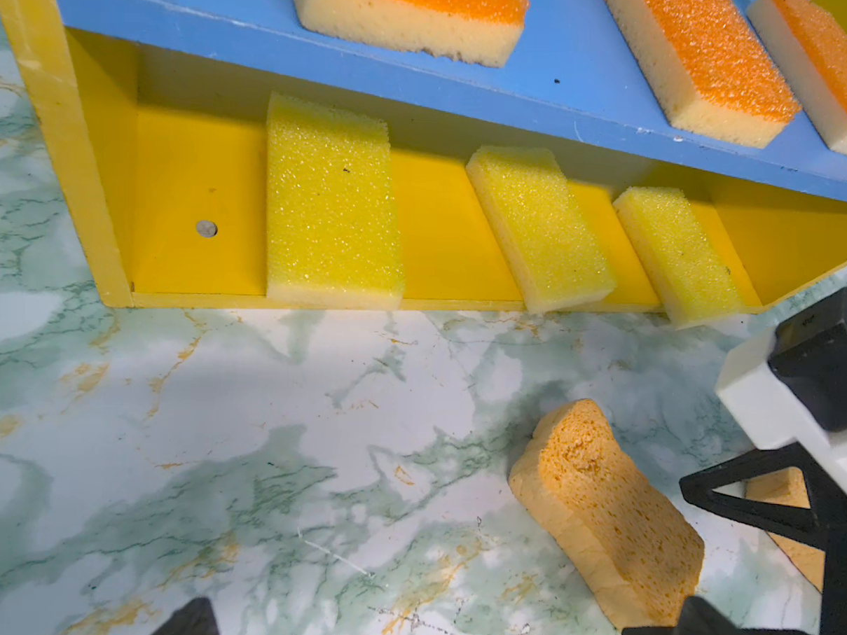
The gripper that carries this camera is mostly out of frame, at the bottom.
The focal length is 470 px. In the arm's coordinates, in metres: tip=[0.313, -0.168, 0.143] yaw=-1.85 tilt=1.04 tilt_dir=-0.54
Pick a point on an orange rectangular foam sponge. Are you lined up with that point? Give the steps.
Orange rectangular foam sponge: pixel (725, 96)
Going straight down, the gripper lands at: (308, 632)
Gap right in the picture ~ 0.115 m
Gap up in the picture ~ 0.183 m
Picture right, in the arm's axes = (cos(yaw), sin(yaw)) = (cos(-1.85), sin(-1.85)) = (-0.276, -0.961)
Picture up, in the arm's axes = (-sin(yaw), cos(yaw)) = (0.961, -0.276)
Move = gap right * picture right + gap up * picture up = 0.115 * (-0.276, -0.961) + 0.183 * (0.961, -0.276) = (0.144, -0.161) m
Target = tip + move = (0.313, -0.168) + (0.144, -0.161) = (0.457, -0.329) m
Length of the move = sqrt(0.144**2 + (-0.161)**2) = 0.216 m
Lined up (within 0.02 m)? 0.216 >= 0.02, so no
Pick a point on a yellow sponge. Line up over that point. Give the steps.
Yellow sponge: pixel (333, 239)
Going straight down, the gripper lands at: (308, 632)
Gap right in the picture ~ -0.017 m (measured in the arm's xy plane; from this camera angle, the point appears right of the landing spot)
Gap up in the picture ~ 0.168 m
Picture right, in the arm's axes = (cos(yaw), sin(yaw)) = (cos(-1.85), sin(-1.85)) = (-0.276, -0.961)
Picture up, in the arm's axes = (-sin(yaw), cos(yaw)) = (0.961, -0.276)
Move = gap right * picture right + gap up * picture up = -0.017 * (-0.276, -0.961) + 0.168 * (0.961, -0.276) = (0.166, -0.030) m
Target = tip + move = (0.313, -0.168) + (0.166, -0.030) = (0.479, -0.198) m
Length of the move = sqrt(0.166**2 + (-0.030)**2) = 0.169 m
Lined up already (within 0.02 m)? 0.169 >= 0.02, so no
